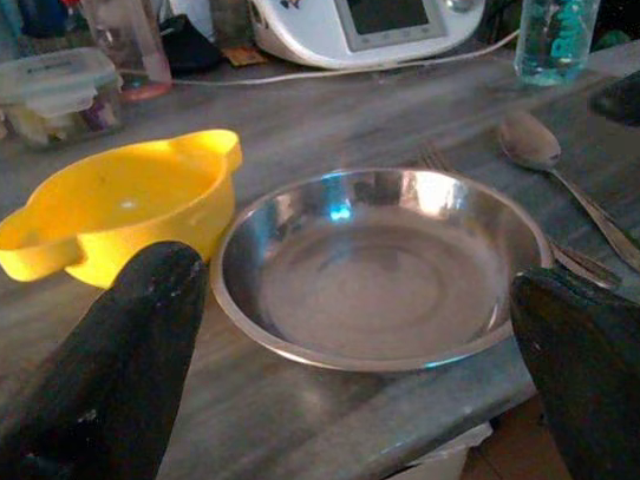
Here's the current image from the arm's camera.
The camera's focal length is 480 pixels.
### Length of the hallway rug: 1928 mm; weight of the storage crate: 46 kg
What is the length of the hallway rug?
The hallway rug is 1928 mm long.

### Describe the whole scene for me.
A shallow round metal dish sits on a grey counter between two dark gripper fingers, with a yellow bowl with handles to its left and a spoon and fork to its right. Behind them are a clear lidded container, a white device with a dark screen and a clear bottle with teal lettering. A pale cable runs across the back of the counter.

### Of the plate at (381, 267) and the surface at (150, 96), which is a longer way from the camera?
surface at (150, 96)

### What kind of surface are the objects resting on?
They are resting on a grey countertop with a streaky, marble-like pattern.

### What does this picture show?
It shows a gripper's view of a shiny metal dish on a cluttered grey counter, with a yellow bowl, cutlery and a white device around it.

